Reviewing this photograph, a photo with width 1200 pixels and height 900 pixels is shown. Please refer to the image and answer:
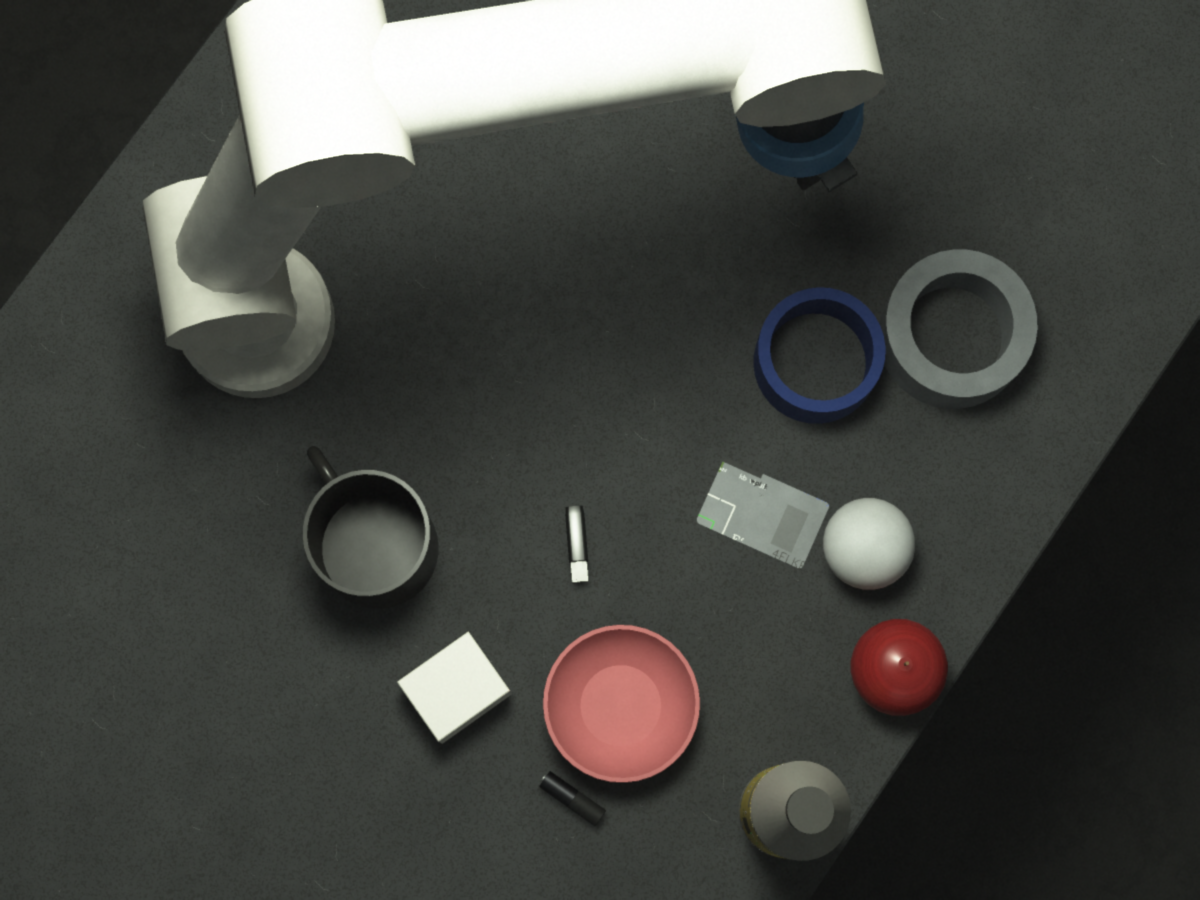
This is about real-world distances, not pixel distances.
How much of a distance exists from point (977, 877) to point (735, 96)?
1.272 meters

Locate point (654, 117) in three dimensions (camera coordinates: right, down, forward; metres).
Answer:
(0.042, -0.255, 1.705)

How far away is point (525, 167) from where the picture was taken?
1.698 m

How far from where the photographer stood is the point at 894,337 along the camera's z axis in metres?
1.628

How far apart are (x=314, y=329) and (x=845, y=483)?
1.347ft

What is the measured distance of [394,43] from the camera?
47.24 inches

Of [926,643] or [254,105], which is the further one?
[926,643]

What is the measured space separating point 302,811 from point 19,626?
25.1 centimetres

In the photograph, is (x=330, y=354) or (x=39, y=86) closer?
(x=330, y=354)

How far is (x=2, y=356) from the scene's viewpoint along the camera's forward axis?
167.1 cm

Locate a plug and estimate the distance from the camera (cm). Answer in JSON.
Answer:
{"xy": [577, 543], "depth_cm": 163.5}

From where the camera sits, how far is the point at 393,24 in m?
1.217

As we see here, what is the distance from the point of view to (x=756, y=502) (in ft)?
5.430

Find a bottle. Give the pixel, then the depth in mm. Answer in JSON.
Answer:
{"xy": [795, 811], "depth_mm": 1425}

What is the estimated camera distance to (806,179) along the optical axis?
1.550 m

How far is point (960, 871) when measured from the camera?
231.5cm

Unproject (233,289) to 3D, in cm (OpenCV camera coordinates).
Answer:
(-23.8, -10.4, 144.2)

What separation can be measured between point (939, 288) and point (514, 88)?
56.4cm

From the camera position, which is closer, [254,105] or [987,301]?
[254,105]
